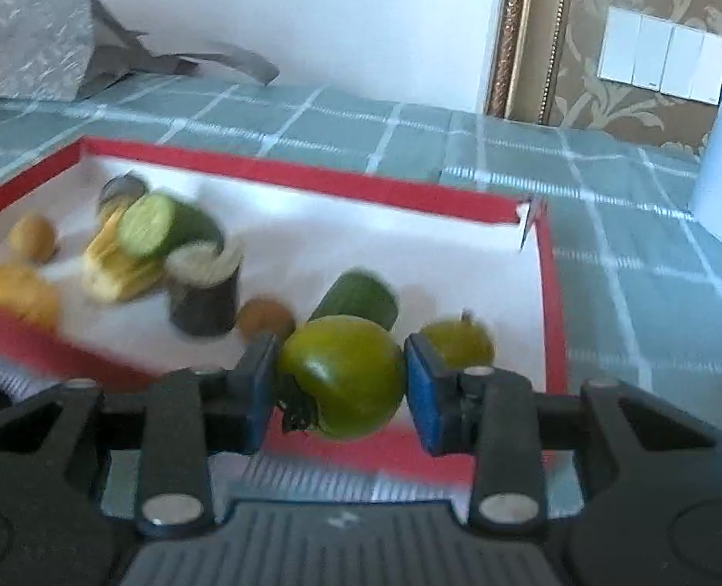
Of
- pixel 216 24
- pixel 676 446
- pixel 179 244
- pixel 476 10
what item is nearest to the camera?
pixel 676 446

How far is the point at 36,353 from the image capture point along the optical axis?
216mm

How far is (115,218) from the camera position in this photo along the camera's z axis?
282mm

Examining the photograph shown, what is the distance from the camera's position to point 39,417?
3.06 inches

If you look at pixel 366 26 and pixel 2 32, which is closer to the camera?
pixel 2 32

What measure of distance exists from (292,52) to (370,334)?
720 millimetres

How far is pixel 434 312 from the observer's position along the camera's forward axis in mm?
298

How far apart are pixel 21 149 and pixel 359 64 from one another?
49.0cm

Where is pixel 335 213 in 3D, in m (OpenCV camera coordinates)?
(-0.016, -0.050, 0.359)

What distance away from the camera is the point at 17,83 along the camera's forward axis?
1.614ft

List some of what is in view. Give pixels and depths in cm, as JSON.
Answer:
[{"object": "green tomato", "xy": [343, 376], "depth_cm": 12.8}, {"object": "red tray", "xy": [553, 303], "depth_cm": 25.9}]

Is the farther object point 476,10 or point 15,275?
point 476,10

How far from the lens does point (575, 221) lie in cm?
41.0

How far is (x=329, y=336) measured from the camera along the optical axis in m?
0.133

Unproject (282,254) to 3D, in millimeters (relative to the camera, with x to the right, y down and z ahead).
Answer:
(-45, -22, 327)

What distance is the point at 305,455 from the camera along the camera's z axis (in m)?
0.213

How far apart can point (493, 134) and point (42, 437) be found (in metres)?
0.548

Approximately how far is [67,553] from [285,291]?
9.96 inches
